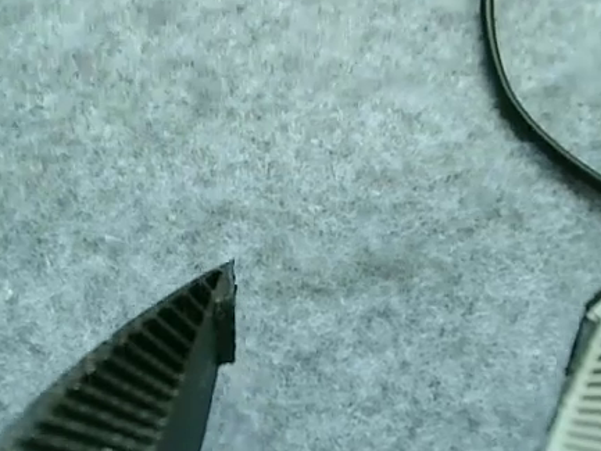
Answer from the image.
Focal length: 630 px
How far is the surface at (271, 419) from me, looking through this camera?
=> 14.7 centimeters
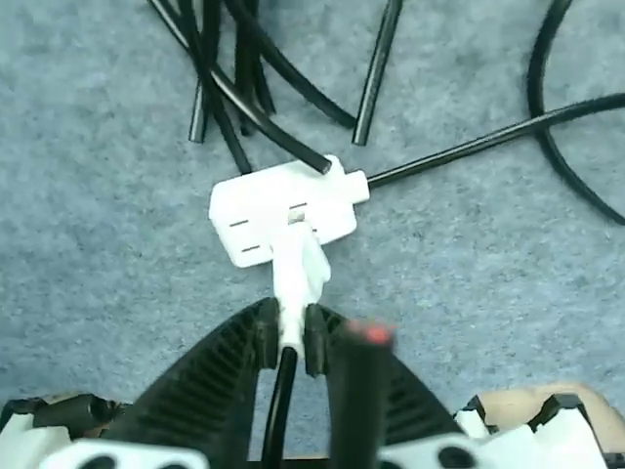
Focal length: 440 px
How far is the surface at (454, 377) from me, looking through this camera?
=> 22.0 centimeters
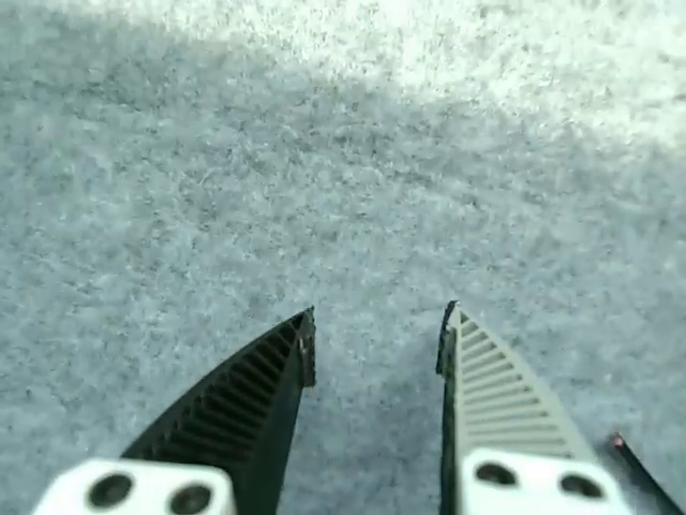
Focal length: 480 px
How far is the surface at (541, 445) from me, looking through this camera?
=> 8.2 centimeters
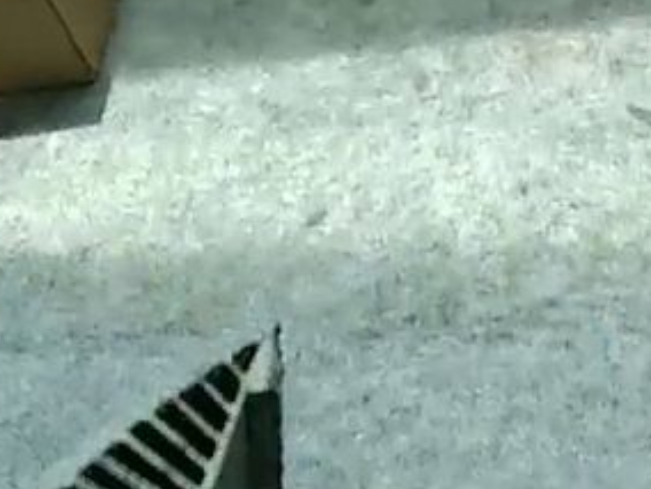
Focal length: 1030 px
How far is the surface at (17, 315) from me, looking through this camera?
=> 30.9 centimeters
